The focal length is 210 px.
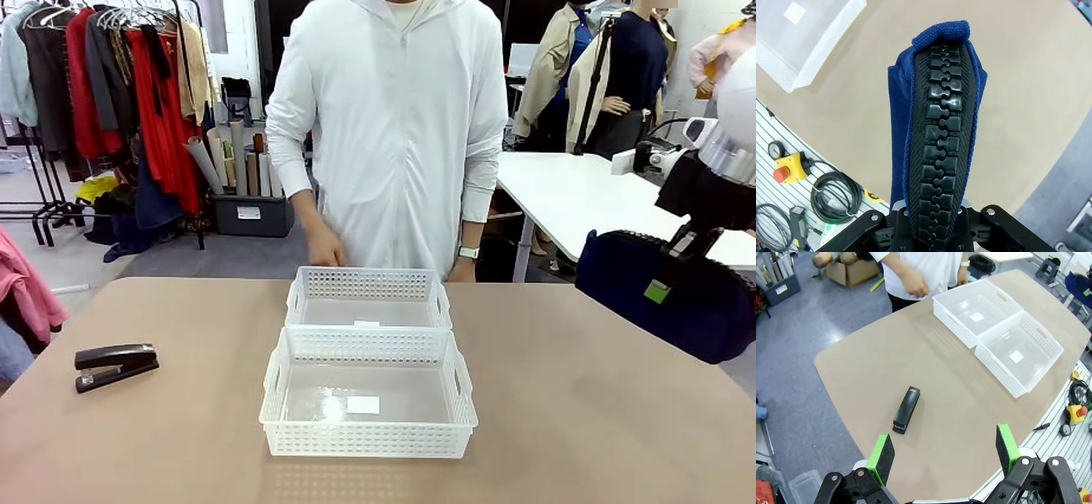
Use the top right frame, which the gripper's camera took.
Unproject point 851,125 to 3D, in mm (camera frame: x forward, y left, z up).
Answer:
(385, 137, 0)

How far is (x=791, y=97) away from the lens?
1.235 feet

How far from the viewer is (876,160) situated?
39.6cm

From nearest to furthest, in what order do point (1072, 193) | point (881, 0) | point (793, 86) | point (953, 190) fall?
point (953, 190)
point (793, 86)
point (881, 0)
point (1072, 193)

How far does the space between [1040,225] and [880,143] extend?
163.1 cm

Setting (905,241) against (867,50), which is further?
(867,50)

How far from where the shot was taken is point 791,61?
0.362m

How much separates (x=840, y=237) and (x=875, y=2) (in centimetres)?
38.8

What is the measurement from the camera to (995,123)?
384 millimetres

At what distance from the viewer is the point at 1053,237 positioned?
4.703 feet

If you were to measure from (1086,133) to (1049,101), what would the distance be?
4.417ft

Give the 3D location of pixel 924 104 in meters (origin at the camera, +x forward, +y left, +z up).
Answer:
(0.078, 0.000, 0.008)

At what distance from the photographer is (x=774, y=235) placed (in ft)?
1.928

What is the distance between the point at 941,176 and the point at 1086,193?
6.456 feet

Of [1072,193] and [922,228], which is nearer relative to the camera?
[922,228]

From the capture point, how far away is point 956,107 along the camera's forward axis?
0.247ft

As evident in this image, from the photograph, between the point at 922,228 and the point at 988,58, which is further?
the point at 988,58

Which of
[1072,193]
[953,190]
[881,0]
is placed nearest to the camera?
[953,190]

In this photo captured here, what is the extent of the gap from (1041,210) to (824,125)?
1626mm

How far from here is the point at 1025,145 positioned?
391 millimetres

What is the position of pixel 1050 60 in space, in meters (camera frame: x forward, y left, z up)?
(0.362, -0.255, 0.134)

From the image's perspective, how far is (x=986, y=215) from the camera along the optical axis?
0.099 metres

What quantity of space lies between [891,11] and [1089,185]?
1897 millimetres
